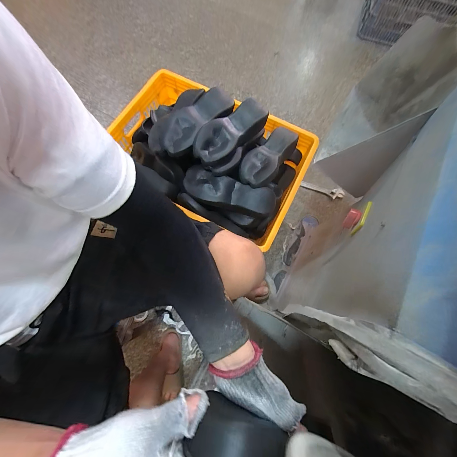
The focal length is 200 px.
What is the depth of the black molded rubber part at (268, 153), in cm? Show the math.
Endpoints: (287, 129), (246, 184)
Physical span ≈ 22.2 cm
Span in the image = √((287 - 246)² + (184 - 129)²) = 69 px
Depth = focal length · physical span / span in the image = 200 · 22.2 / 69 = 64.3 cm
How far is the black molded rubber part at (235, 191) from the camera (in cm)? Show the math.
Endpoints: (184, 179), (274, 208)
Physical span ≈ 29.1 cm
Span in the image = √((274 - 184)² + (208 - 179)²) = 95 px
Depth = focal length · physical span / span in the image = 200 · 29.1 / 95 = 61.3 cm
